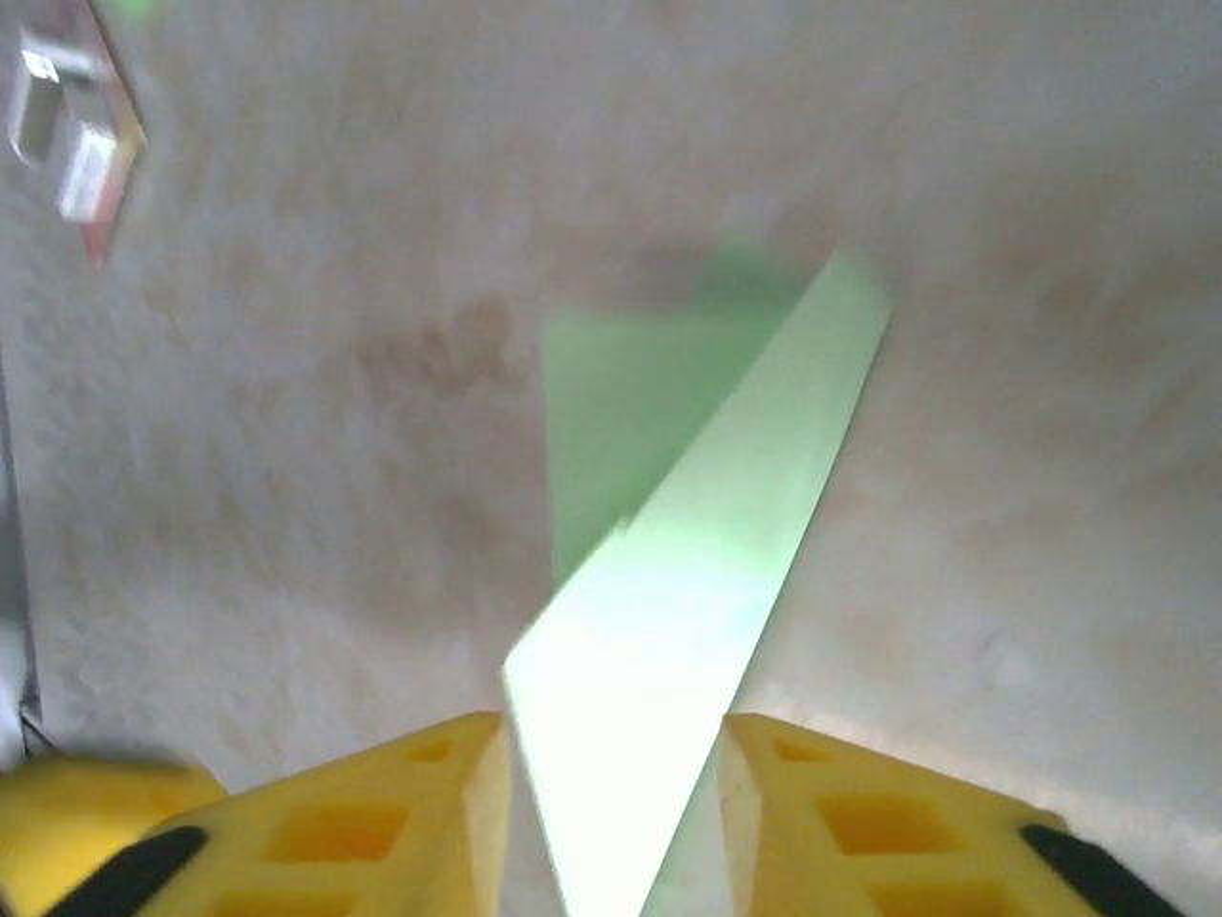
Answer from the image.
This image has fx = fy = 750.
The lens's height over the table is 0.150 meters.
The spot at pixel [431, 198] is 0.000 meters above the table.
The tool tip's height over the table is 0.081 meters.
